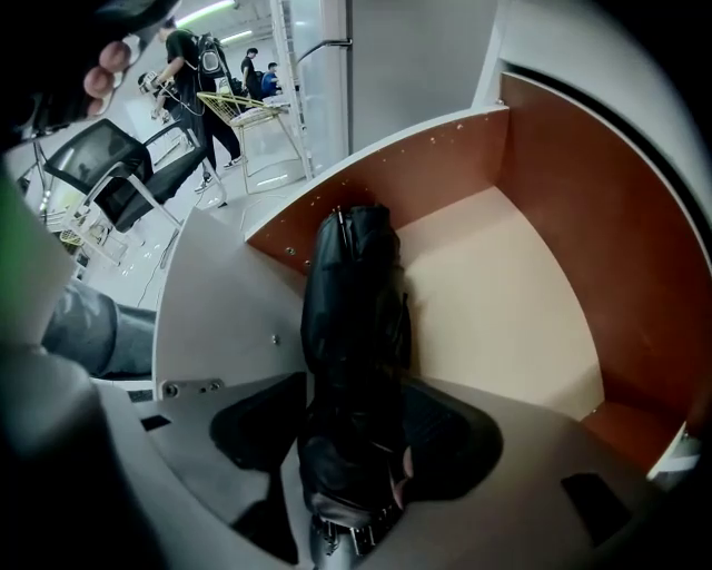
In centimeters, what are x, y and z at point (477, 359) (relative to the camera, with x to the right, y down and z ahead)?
(10.3, 5.7, 11.7)

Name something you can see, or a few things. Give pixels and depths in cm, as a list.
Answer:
- umbrella [353,323]: 8.7 cm
- open drawer [507,279]: 12.3 cm

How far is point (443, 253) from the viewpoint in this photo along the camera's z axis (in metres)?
0.153

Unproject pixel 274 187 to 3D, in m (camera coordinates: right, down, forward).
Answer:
(-0.539, -0.689, 0.947)

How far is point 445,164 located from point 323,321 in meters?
0.162

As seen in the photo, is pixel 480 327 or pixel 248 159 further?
pixel 248 159

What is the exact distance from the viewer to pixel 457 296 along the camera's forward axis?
0.451ft

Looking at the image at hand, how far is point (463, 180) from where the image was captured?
0.134 metres

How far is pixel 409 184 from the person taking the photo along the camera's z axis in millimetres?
130

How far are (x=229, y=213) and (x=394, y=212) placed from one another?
116.3 centimetres

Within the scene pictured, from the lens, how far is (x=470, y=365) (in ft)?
0.388

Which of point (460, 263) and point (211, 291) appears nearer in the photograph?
point (211, 291)

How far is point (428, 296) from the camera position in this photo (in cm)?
14.8

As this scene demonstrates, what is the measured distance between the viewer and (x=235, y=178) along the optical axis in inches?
40.42

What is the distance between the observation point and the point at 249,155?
3.895 feet

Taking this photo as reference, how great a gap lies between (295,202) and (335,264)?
0.070 metres

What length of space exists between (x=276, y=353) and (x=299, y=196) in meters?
0.127

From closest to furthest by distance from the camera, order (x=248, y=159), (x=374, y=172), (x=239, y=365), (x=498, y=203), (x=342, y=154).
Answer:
(x=239, y=365) → (x=374, y=172) → (x=498, y=203) → (x=342, y=154) → (x=248, y=159)
